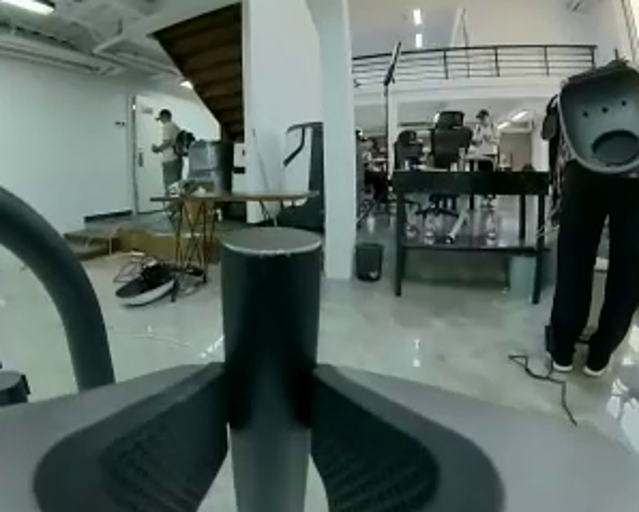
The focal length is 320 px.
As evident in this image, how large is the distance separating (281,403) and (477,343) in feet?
5.932

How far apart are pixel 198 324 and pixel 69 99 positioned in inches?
159.41

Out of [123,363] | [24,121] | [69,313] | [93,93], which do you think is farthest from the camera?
[93,93]

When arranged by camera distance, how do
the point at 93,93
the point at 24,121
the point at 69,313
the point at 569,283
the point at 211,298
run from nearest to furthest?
the point at 69,313 < the point at 569,283 < the point at 211,298 < the point at 24,121 < the point at 93,93

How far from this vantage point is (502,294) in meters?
2.241

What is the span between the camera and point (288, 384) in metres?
0.105

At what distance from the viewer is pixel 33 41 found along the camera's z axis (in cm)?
242.4

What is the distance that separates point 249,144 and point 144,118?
2.966 metres

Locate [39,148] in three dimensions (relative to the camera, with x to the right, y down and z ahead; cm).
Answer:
(-367.2, -131.4, 320.2)

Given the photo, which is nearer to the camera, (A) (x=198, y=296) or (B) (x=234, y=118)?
(A) (x=198, y=296)

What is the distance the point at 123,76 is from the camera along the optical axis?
4.106 m

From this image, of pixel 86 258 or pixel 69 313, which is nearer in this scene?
pixel 69 313

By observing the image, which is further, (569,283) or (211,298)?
(211,298)

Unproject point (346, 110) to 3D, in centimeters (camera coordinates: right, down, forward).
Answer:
(23.1, -115.5, 242.4)

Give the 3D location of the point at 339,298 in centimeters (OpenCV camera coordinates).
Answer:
(14.5, 30.4, 231.1)

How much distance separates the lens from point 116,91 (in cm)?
409.0

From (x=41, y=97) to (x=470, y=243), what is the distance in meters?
5.152

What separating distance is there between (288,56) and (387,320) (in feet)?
10.409

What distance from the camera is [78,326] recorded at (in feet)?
0.496

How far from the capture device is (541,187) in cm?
183.6

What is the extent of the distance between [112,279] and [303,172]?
208.7 cm

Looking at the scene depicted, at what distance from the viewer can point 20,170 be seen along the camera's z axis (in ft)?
9.911

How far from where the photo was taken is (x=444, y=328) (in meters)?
1.846
